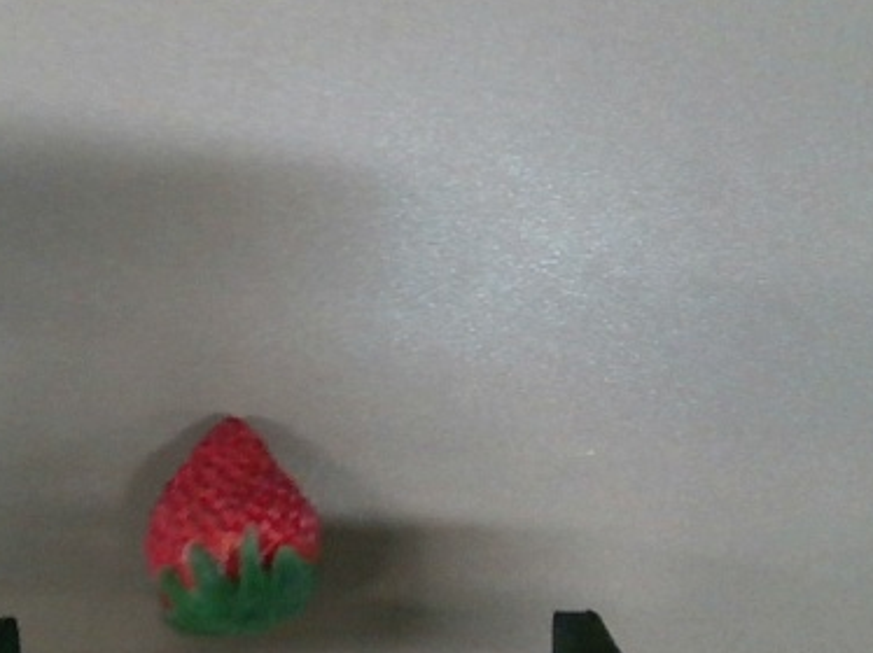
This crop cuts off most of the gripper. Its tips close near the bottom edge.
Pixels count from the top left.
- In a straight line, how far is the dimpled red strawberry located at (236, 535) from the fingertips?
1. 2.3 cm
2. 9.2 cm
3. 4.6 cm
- 1.
